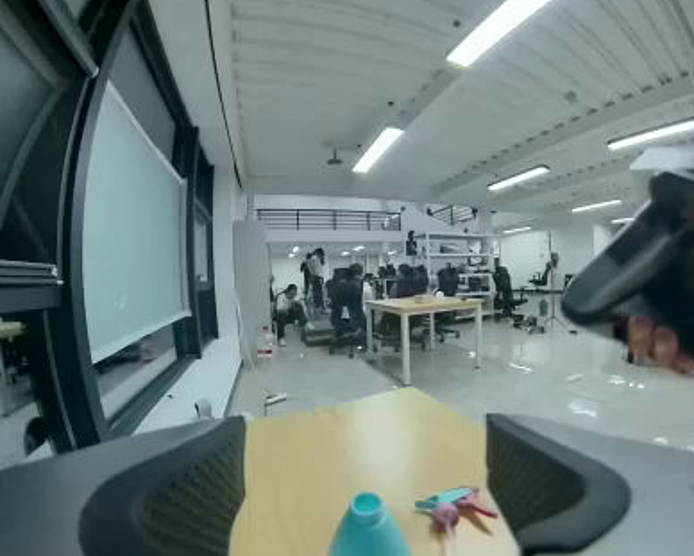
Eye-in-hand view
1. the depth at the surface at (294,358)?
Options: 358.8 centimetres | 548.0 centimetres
358.8 centimetres
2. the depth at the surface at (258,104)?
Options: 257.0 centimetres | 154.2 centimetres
257.0 centimetres
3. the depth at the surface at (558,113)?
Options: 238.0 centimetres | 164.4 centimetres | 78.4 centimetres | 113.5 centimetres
238.0 centimetres
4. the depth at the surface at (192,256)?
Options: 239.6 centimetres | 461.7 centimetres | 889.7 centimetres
239.6 centimetres
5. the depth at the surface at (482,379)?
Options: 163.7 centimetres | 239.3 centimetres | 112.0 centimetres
239.3 centimetres
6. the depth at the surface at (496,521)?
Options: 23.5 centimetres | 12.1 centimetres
23.5 centimetres
